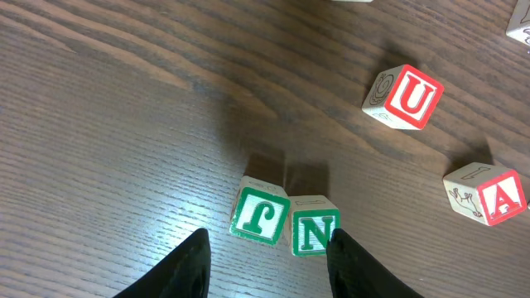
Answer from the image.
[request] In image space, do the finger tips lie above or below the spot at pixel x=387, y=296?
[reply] Above
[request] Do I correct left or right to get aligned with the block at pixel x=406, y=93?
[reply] Right
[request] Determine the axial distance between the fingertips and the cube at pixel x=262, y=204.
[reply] About 5.6 centimeters
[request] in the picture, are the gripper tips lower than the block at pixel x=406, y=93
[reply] Yes
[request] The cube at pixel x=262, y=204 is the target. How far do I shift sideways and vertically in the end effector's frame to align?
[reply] Left by 0.2 centimeters; down by 2.5 centimeters
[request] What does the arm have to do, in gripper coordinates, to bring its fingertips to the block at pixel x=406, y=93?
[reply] Right by 8.4 centimeters; up by 3.2 centimeters; forward by 8.8 centimeters
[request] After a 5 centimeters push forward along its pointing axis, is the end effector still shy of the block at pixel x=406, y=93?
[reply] Yes
